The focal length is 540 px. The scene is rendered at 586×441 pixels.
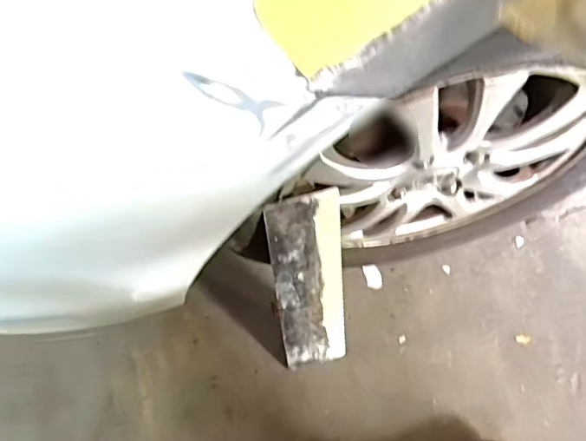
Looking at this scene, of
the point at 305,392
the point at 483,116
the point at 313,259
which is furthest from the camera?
the point at 305,392

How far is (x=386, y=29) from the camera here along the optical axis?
0.273m

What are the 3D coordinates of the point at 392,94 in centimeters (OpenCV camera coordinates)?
(5.9, -7.5, 32.1)

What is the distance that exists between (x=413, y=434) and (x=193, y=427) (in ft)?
1.025

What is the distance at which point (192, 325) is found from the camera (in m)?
0.812

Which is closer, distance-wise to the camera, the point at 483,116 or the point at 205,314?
the point at 483,116

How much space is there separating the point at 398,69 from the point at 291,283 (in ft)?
1.374

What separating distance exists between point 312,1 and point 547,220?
2.608 feet

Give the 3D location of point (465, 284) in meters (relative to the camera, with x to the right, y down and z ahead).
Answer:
(0.275, 0.102, 0.865)

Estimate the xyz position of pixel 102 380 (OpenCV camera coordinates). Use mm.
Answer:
(-276, 232, 785)

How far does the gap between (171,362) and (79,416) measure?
14.4 cm

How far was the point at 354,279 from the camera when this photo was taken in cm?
85.5

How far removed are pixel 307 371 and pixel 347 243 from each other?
0.201 metres

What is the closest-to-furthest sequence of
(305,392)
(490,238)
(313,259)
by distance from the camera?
(313,259) → (305,392) → (490,238)

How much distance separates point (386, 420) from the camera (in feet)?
2.563

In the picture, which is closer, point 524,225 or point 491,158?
point 491,158

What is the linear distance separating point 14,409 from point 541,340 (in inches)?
31.39

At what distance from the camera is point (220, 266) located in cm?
81.4

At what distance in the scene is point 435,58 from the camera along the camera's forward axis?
1.034ft

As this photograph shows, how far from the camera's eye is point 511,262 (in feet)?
2.878

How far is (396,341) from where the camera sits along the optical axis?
0.822 m

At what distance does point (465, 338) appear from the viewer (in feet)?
2.722
